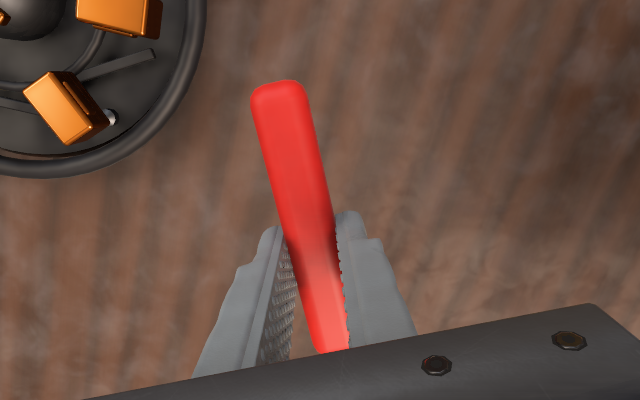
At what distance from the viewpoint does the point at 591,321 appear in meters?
0.066

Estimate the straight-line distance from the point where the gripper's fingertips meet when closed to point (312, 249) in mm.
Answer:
22

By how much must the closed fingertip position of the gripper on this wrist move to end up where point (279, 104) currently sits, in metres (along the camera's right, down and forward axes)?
(-0.013, -0.054, -0.038)

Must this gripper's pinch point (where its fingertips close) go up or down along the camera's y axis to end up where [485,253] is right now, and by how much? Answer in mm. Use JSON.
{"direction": "down", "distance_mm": 33}

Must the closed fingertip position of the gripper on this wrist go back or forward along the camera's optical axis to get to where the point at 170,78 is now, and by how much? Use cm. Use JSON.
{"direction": "forward", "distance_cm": 12.2}

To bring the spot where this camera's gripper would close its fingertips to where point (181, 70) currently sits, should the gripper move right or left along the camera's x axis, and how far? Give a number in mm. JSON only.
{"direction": "left", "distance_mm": 102}

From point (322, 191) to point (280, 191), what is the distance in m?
0.016

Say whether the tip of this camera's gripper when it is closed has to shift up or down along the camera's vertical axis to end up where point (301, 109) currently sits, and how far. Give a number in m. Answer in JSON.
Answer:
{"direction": "up", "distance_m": 0.053}

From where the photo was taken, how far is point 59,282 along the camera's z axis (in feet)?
1.321

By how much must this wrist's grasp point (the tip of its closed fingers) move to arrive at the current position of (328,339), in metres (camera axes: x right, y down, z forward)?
(0.005, 0.041, -0.010)

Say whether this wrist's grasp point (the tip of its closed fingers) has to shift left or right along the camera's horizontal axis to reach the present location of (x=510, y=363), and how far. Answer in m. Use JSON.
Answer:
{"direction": "right", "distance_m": 0.031}

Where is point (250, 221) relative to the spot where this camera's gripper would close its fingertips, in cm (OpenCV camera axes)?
(-6.4, 0.1, 20.2)

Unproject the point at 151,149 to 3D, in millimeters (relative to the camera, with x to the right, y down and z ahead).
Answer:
(-152, -46, 365)

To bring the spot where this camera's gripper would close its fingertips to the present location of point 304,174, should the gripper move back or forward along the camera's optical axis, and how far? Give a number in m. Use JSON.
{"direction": "back", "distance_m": 0.031}

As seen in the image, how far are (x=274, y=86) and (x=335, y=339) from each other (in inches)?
4.24

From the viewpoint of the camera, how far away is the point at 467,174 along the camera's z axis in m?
0.375

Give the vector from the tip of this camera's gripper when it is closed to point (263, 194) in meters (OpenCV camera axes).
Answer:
(-0.051, -0.025, 0.194)

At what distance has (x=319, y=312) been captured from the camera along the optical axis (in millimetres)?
171

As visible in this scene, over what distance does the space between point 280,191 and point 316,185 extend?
14mm

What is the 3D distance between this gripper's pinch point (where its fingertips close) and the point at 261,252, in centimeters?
3.6
